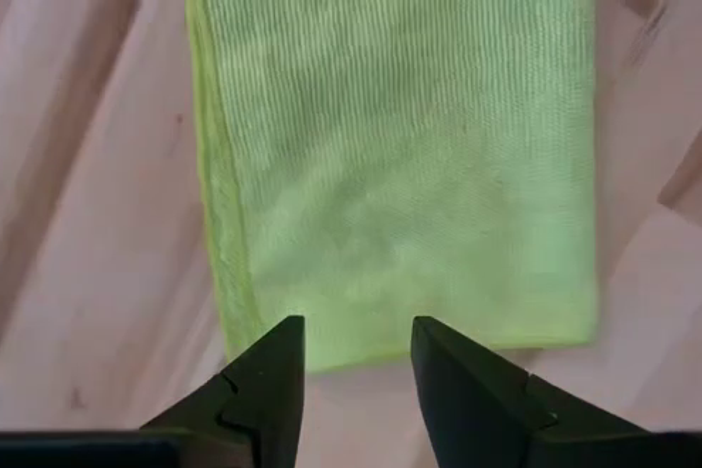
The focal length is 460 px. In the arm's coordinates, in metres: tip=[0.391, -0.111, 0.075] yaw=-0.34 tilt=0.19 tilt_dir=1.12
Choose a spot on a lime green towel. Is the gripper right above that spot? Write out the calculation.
Lime green towel: pixel (397, 158)
Going straight down, the gripper lands at: (345, 275)
Offset right in the picture ≈ 0.020 m
Offset up in the picture ≈ 0.047 m
Picture right, in the arm's axes = (cos(yaw), sin(yaw)) = (cos(-0.34), sin(-0.34)) = (0.943, -0.333)
Picture up, in the arm's axes = (-sin(yaw), cos(yaw)) = (0.333, 0.943)
Move = offset right * picture right + offset up * picture up = 0.020 * (0.943, -0.333) + 0.047 * (0.333, 0.943) = (0.035, 0.038) m
New position = tip + move = (0.391, -0.111) + (0.035, 0.038) = (0.426, -0.073) m
Length of the move = sqrt(0.035^2 + 0.038^2) = 0.052 m
Lined up (within 0.02 m)? 0.052 >= 0.02, so no
